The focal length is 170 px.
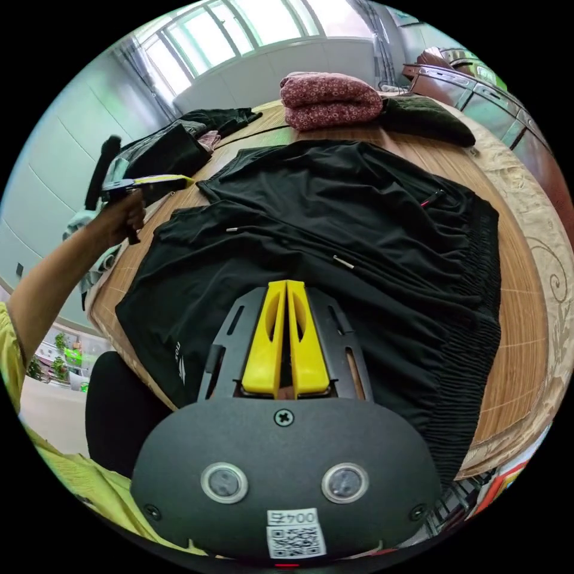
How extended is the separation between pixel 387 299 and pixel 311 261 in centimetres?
10.8

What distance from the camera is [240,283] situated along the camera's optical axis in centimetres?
24.3

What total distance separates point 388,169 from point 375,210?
134mm

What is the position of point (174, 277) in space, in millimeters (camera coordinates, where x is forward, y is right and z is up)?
(311, -237, 27)

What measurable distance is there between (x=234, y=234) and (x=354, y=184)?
0.242 m

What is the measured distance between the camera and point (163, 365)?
9.83 inches

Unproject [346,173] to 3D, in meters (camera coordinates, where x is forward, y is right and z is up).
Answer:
(0.273, 0.122, 0.234)

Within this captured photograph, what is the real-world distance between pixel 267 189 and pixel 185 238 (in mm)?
226

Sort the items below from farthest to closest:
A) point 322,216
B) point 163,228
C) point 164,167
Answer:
point 164,167
point 163,228
point 322,216

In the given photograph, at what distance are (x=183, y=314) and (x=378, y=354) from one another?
0.306 m

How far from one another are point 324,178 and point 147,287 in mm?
482

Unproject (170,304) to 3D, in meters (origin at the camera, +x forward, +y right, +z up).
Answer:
(0.292, -0.232, -0.027)

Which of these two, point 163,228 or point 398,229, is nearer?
point 398,229

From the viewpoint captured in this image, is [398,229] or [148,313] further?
[148,313]

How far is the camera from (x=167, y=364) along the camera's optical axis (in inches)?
9.76

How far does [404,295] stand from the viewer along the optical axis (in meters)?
0.168

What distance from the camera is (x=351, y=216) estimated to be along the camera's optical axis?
0.769 ft

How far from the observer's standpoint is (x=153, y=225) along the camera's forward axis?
0.530 m

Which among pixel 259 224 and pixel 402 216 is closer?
pixel 402 216

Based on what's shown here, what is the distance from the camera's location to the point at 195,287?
0.280 m

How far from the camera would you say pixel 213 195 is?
0.399m

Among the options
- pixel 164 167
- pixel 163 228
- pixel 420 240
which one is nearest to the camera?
pixel 420 240

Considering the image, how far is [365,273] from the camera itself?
0.194 meters
